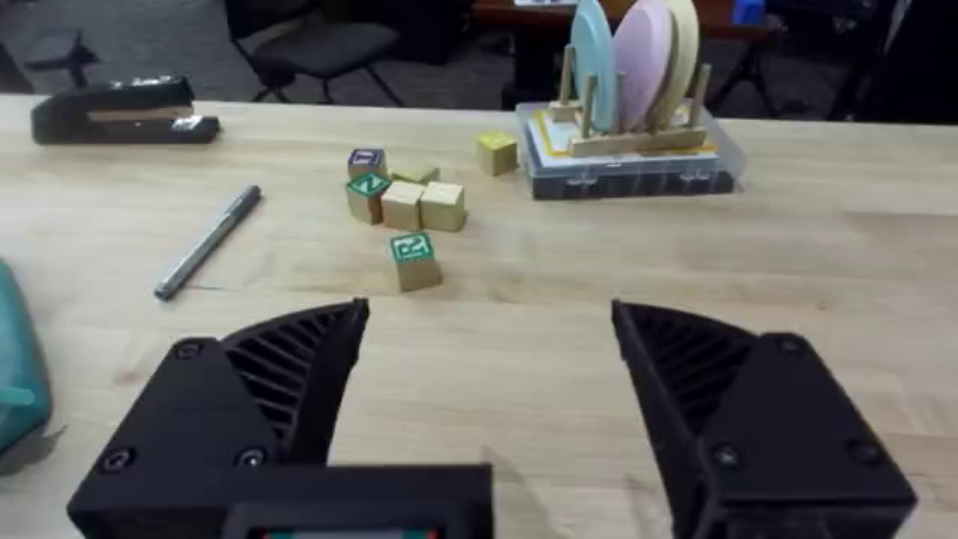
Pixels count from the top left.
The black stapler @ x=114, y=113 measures 6.4 cm across.
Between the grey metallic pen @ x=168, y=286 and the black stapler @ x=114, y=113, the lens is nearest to the grey metallic pen.
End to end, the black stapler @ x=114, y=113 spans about 16.2 cm.
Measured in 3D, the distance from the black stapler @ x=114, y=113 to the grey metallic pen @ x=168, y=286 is 28.5 cm.
